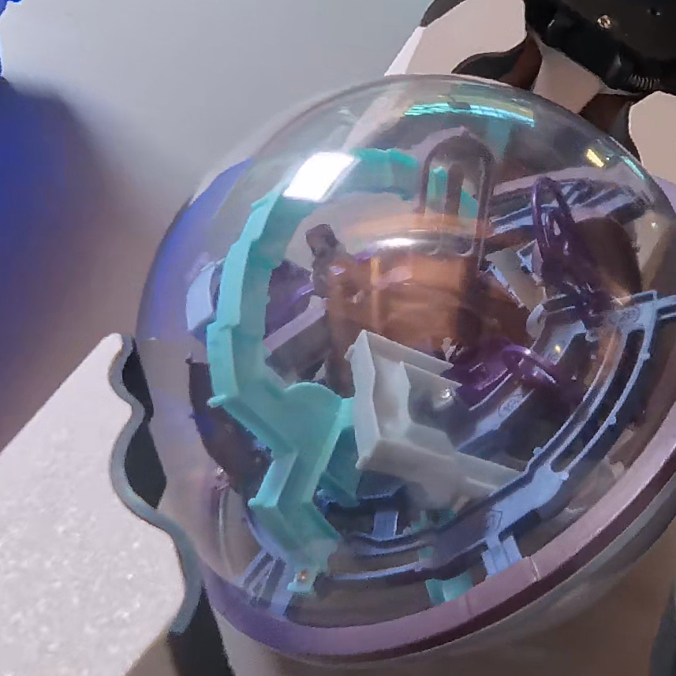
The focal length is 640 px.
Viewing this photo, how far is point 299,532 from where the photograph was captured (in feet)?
0.397

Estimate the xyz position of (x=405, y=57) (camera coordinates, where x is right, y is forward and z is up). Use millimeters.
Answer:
(26, 230, 98)

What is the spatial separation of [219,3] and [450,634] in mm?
405

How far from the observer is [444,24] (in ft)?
0.766

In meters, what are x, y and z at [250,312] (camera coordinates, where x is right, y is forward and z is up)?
(-0.016, 0.135, 0.005)

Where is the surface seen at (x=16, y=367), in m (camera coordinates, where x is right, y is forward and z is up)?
(-0.112, 0.252, -0.012)

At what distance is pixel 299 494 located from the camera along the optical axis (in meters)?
0.121

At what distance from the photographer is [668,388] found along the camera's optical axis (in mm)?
115

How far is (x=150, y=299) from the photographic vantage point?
14.8cm

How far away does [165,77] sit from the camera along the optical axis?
14.27 inches

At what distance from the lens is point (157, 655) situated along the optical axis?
68 mm

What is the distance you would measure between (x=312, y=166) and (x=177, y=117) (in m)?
0.225

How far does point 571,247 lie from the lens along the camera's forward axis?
131 millimetres

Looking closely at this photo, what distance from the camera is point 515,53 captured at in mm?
235
